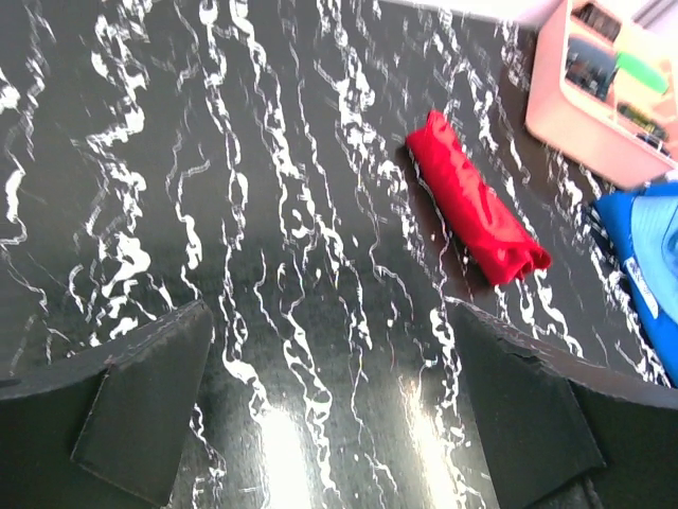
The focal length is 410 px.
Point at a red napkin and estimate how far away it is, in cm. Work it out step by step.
Pixel: (500, 244)
Endpoints: (415, 132), (525, 276)
Span in pixels = √((525 - 415)² + (276 - 132)²) = 181 px
Actual span ≈ 21.8 cm
Depth = focal length · actual span / span in pixels = 410 · 21.8 / 181 = 49.4 cm
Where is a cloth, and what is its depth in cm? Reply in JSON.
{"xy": [639, 217], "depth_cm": 59.5}
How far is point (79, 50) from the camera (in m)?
0.426
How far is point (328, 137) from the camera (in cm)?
49.7
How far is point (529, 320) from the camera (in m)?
0.497
